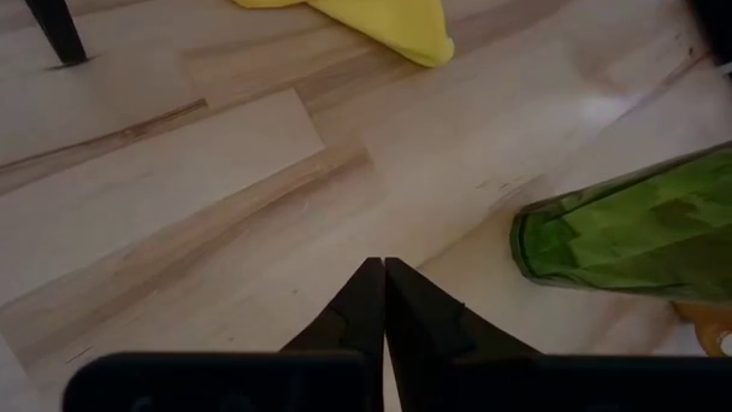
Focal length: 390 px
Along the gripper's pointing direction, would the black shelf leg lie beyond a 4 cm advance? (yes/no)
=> Yes.
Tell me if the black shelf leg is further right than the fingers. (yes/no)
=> No.
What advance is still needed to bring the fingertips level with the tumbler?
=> 9.3 cm.
